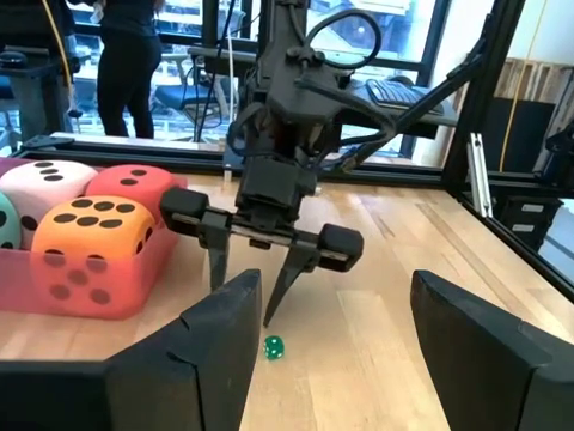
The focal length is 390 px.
What's the straight distance from the spot at pixel column 519, row 119 over to the spot at pixel column 417, row 387?
A. 370cm
B. 738cm
C. 1471cm
D. 2932cm

A

Can you estimate how far the spot at pixel column 40, row 153 is from the spot at pixel column 428, row 219?
A. 65cm
B. 32cm

A

Can you tell if the spot at pixel column 428, row 219 is more than 87cm away from the camera?
A. No
B. Yes

A

How far off is the spot at pixel column 153, row 211 from the spot at pixel column 256, row 369?
A. 18cm
B. 9cm

A

What's the z-distance of the spot at pixel column 417, row 387 from the camera?
A. 15cm
B. 31cm

B

Say the depth of the spot at pixel column 519, row 119.
A. 188cm
B. 332cm

B

Where along the depth axis is the spot at pixel column 525, row 343, counting from the camera? No need to be exact.

6cm

Please tell me the depth of the spot at pixel column 256, row 369 as seen from the camera.
A. 105cm
B. 17cm
C. 57cm
D. 31cm

D

